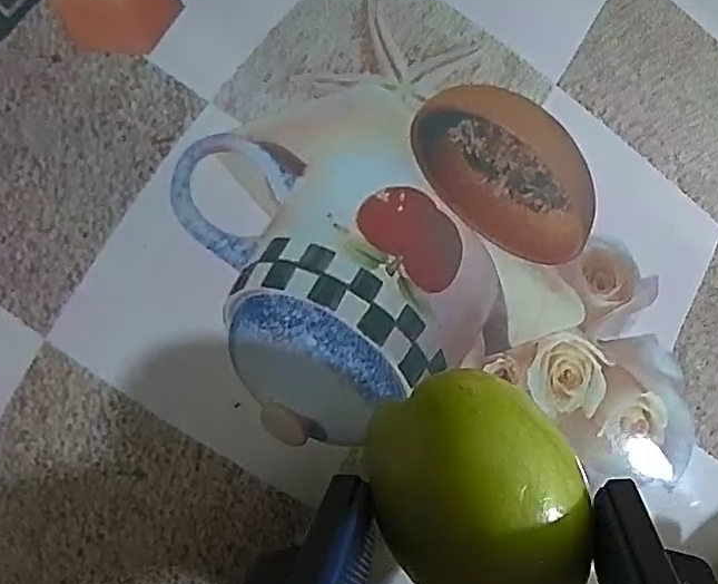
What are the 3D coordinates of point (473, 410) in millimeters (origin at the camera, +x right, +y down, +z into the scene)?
(18, 19, 107)

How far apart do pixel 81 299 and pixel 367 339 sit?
2.41 inches

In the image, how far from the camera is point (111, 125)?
0.452 feet

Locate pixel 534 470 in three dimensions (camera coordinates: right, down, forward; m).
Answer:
(0.027, 0.028, 0.103)

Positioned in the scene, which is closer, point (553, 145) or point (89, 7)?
point (89, 7)

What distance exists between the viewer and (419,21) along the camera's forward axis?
0.163 m

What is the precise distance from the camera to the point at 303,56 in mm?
153

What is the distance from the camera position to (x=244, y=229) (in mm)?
143

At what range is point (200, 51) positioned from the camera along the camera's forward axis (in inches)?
5.75

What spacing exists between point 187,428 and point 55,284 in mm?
40

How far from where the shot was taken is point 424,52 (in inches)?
6.37

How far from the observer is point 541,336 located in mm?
159

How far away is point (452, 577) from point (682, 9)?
18.8 centimetres

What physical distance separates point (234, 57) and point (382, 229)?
0.172 feet

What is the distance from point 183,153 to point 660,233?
125mm

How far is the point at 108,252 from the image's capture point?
134 millimetres

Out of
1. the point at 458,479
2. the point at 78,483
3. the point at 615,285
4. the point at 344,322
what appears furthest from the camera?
the point at 615,285

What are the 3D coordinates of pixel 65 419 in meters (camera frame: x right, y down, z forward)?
(-0.059, 0.024, 0.126)

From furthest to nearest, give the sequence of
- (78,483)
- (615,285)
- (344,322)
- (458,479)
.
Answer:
(615,285), (344,322), (78,483), (458,479)

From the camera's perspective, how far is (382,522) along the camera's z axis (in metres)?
0.113

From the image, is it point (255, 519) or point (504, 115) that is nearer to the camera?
point (255, 519)

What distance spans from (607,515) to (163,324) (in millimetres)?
91

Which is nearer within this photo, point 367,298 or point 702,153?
point 367,298
